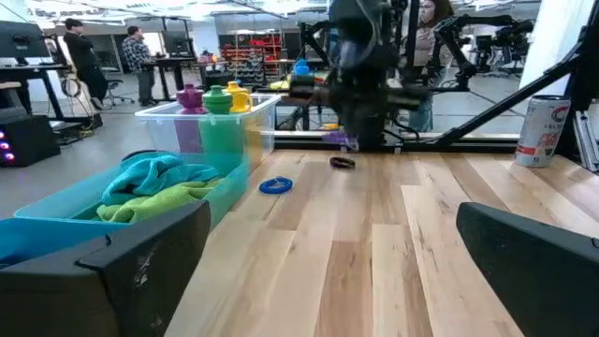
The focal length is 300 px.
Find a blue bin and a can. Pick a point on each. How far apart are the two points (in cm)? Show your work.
Blue bin: pixel (71, 205), depth ≈ 44.5 cm
Can: pixel (547, 110), depth ≈ 61.7 cm
Offset in the image plane ≈ 86.6 cm
Depth offset = 61.7 - 44.5 = 17.2 cm
Straight-line distance = √(offset in the image plane² + depth offset²) = √(86.6² + 17.2²) = 88.3 cm
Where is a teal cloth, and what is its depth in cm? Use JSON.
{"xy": [153, 171], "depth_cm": 45.2}
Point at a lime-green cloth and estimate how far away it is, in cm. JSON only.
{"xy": [142, 207], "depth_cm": 39.8}
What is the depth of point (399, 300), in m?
0.318
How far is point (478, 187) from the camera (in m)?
0.561
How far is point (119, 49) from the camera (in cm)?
423.4
